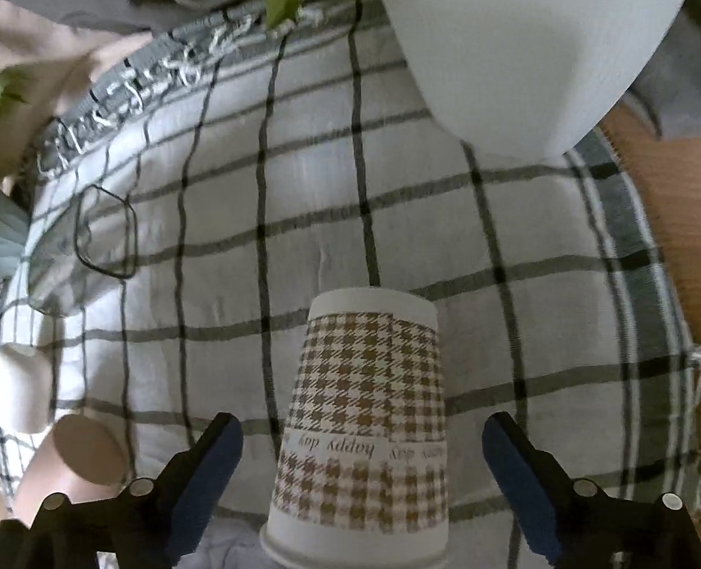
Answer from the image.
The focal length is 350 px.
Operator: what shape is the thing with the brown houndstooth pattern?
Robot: it's a round cup shape that tapers, with one end narrower than the other.
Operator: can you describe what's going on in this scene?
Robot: a brown and white patterned paper cup sits between the dark gripper fingers, over a white cloth with dark grey checks. there's a big white container near the top, and a clear item, a pinkish cup-like thing and a small white object off to the left.
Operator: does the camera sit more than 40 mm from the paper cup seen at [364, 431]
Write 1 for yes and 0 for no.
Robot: 1
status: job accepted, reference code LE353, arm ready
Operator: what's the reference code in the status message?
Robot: it's LE353
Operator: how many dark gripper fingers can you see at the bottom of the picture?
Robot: there are two of them.
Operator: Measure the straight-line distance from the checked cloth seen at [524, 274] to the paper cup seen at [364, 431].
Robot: Best guess: 108 mm.
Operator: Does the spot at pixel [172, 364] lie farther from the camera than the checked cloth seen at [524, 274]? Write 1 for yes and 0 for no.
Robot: 1
